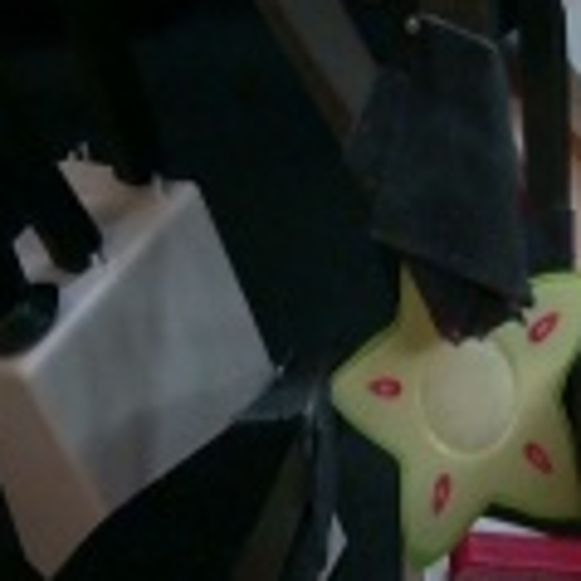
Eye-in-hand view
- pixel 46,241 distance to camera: 28.3 cm.
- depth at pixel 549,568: 29.3 cm.
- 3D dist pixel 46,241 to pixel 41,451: 5.7 cm.
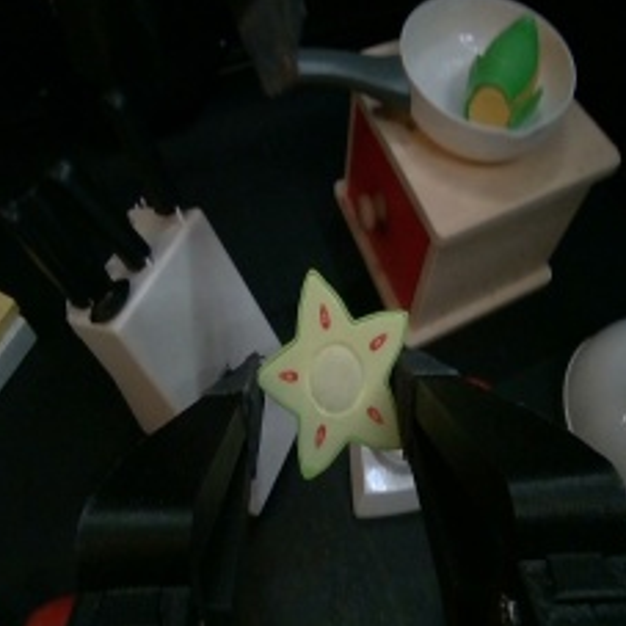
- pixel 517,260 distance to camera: 38.8 cm.
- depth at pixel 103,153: 54.2 cm.
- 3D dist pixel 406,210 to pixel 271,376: 25.5 cm.
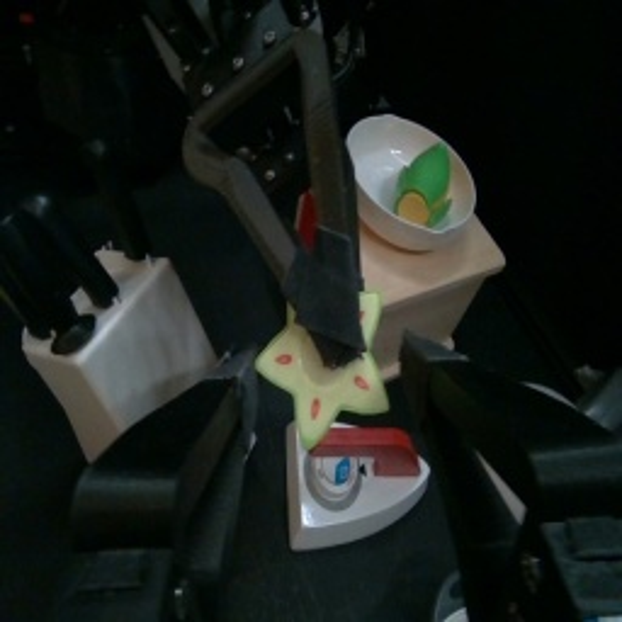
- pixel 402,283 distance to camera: 35.3 cm.
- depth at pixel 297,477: 30.1 cm.
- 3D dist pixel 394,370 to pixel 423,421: 30.0 cm.
